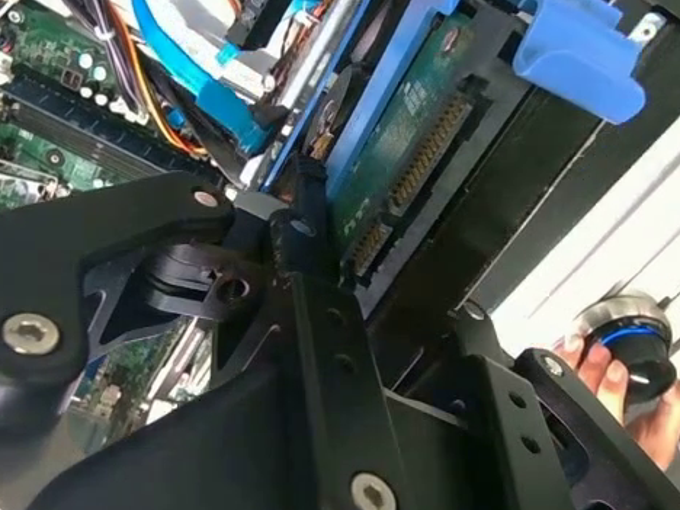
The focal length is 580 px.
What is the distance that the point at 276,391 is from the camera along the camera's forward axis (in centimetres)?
8.0

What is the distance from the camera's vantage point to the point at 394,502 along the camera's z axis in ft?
0.21

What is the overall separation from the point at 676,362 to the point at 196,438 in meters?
0.50

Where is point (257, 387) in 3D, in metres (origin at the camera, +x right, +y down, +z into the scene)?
(-0.011, 0.018, 0.079)

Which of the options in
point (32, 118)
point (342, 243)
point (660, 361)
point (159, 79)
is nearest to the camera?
point (342, 243)

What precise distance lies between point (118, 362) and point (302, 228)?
0.38 meters

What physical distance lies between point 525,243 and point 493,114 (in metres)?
0.11

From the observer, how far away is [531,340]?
457mm

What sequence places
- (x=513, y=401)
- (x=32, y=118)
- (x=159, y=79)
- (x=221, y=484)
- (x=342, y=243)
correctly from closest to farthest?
(x=221, y=484) → (x=513, y=401) → (x=342, y=243) → (x=159, y=79) → (x=32, y=118)

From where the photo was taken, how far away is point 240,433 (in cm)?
7.1

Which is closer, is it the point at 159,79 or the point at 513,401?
the point at 513,401

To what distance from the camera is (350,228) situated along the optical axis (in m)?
0.12

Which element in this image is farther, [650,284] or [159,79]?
[650,284]

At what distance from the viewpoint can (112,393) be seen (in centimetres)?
43.4

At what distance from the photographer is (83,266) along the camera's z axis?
0.08m

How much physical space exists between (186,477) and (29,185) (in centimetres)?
34.9

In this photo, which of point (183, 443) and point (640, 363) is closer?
point (183, 443)

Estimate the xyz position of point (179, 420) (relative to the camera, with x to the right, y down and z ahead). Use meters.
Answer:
(-0.019, 0.020, 0.069)

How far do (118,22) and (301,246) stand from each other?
0.20m

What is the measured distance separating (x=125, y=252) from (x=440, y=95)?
0.06 meters

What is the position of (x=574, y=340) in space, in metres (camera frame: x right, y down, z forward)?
(0.172, 0.063, 0.431)

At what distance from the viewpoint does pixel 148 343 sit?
43.7 cm

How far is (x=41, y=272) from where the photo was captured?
7.2 centimetres
